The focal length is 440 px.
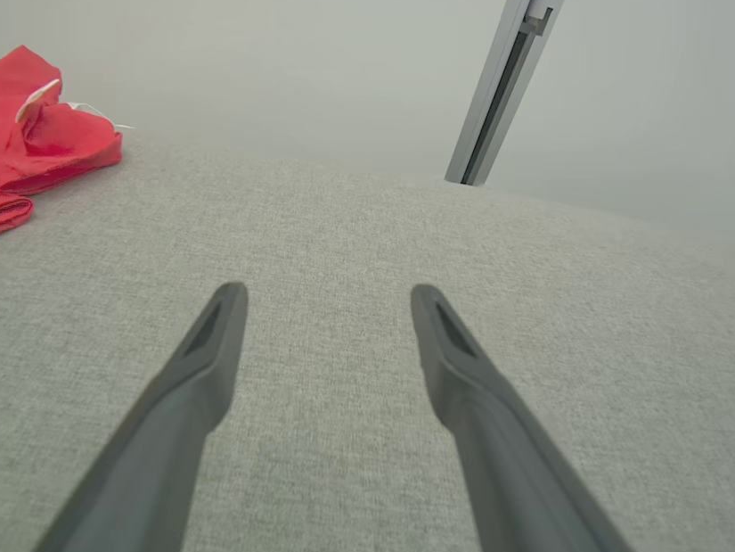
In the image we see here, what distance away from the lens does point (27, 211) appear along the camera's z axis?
23.0 cm

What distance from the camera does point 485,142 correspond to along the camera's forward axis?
2.281 ft

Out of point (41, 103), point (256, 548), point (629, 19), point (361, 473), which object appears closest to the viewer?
point (256, 548)

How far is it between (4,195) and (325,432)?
0.223m

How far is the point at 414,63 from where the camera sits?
60.4cm

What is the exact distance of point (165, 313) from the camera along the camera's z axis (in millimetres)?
199

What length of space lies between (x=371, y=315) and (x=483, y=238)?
0.423 ft

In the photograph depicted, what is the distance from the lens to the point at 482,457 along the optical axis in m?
0.067

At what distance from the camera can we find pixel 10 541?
0.406 ft

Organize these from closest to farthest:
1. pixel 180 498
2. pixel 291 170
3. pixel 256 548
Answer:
1. pixel 180 498
2. pixel 256 548
3. pixel 291 170

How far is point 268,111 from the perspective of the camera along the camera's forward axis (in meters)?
0.635

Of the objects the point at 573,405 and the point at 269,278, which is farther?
the point at 269,278

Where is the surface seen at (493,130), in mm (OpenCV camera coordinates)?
(194, -226, 682)

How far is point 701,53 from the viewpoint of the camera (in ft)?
1.977

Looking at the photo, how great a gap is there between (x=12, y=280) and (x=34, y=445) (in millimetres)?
94

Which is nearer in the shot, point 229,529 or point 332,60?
point 229,529

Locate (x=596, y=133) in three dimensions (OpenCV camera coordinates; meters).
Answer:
(0.348, -0.218, 0.673)

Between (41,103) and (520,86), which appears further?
(520,86)

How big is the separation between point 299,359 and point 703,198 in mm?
817

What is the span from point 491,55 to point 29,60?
21.35 inches

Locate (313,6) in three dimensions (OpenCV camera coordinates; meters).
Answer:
(-0.071, -0.352, 0.554)

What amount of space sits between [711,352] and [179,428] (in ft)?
0.987

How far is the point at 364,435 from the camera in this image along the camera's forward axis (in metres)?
0.173
